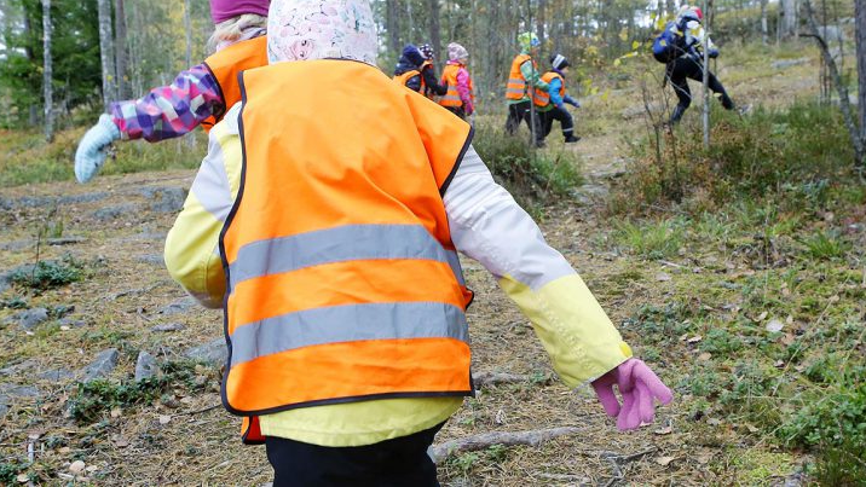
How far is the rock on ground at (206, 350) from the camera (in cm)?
408.6
